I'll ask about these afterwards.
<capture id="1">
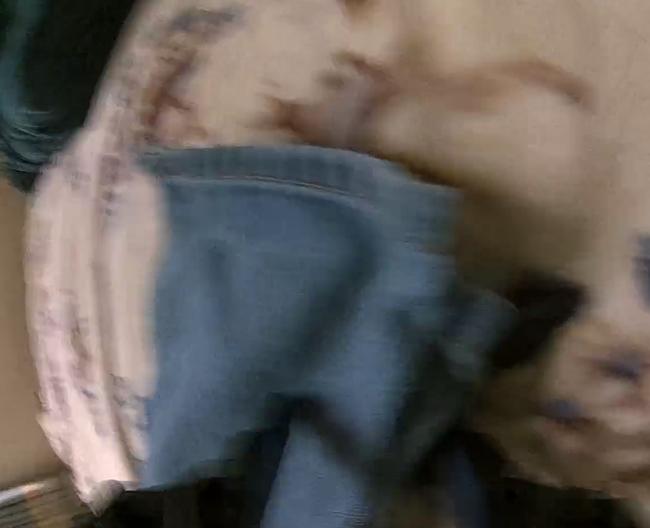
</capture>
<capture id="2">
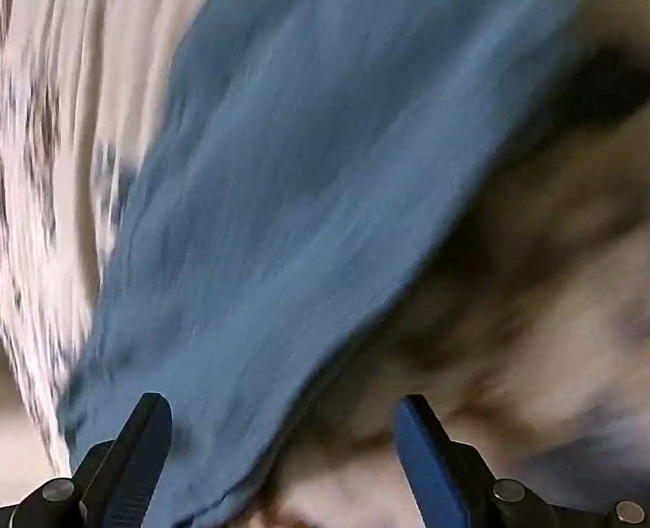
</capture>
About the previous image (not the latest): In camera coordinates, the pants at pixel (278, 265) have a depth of 138 mm.
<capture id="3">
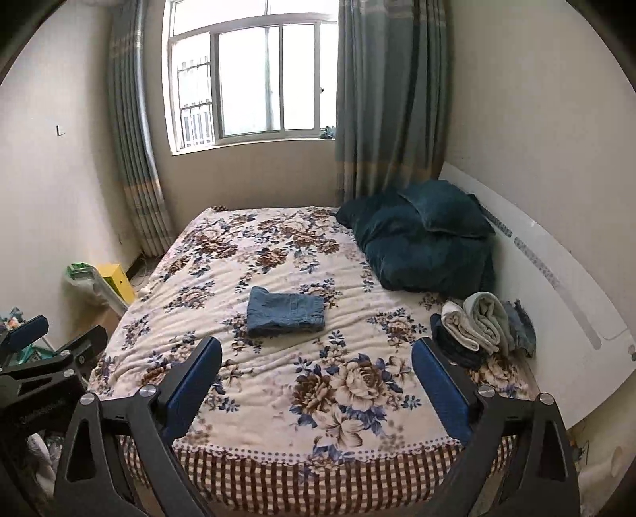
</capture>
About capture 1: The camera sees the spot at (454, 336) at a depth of 98 mm.
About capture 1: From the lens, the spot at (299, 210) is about 135 mm away.
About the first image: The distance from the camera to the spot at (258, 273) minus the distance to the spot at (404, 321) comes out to 45 mm.
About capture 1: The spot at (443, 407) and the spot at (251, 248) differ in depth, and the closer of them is the spot at (443, 407).
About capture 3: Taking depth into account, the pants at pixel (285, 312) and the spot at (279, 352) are 166 mm apart.
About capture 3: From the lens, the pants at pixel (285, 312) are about 926 mm away.
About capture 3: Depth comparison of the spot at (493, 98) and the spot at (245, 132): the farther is the spot at (245, 132).
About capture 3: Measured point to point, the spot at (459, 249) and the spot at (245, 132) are 1782 mm apart.
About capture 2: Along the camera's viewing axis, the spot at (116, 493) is 71 mm out.
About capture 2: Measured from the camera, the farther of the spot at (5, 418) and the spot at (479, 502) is the spot at (5, 418).
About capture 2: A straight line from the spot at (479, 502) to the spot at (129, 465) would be 73 mm long.
